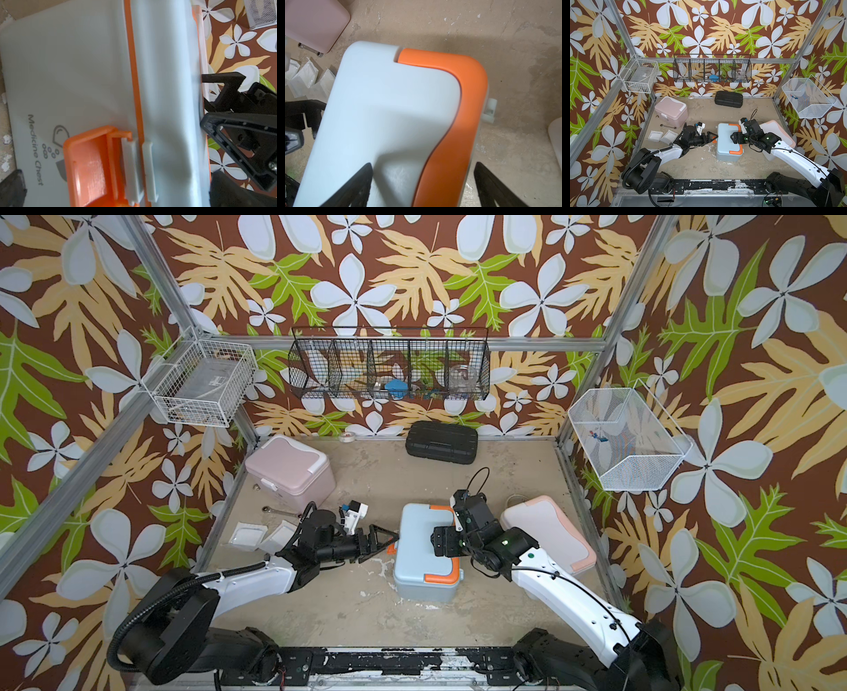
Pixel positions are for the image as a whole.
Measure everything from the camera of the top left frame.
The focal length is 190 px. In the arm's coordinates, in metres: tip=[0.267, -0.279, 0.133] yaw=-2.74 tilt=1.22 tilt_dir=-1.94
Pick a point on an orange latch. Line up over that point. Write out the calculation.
Orange latch: at (95, 170)
Going straight down, the gripper lands at: (91, 178)
Gap right in the picture ≈ 0.001 m
Gap up in the picture ≈ 0.003 m
Picture right, in the arm's axes = (cos(yaw), sin(yaw)) = (cos(-2.74), sin(-2.74)) = (-0.920, -0.391)
Picture up, in the arm's axes = (-sin(yaw), cos(yaw)) = (0.391, -0.920)
Move = gap right × picture right + gap up × picture up = 0.001 × (-0.920, -0.391) + 0.003 × (0.391, -0.920) = (0.000, -0.003) m
New position = tip + move = (0.267, -0.279) + (0.000, -0.003) = (0.267, -0.282) m
Length of the move = √(0.000² + (-0.003)²) = 0.003 m
Lined up before moving (within 0.02 m)? 0.003 < 0.02, so yes
